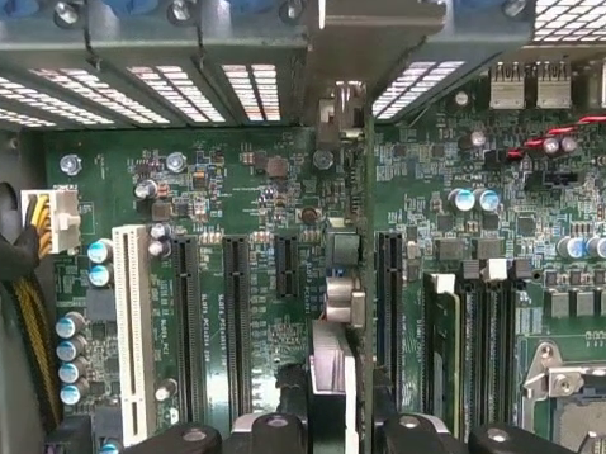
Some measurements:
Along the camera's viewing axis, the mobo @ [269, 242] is 203 mm out.
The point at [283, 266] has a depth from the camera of 197 mm.
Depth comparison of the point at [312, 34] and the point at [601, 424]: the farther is the point at [601, 424].
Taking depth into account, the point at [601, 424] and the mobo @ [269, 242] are 161 mm apart.
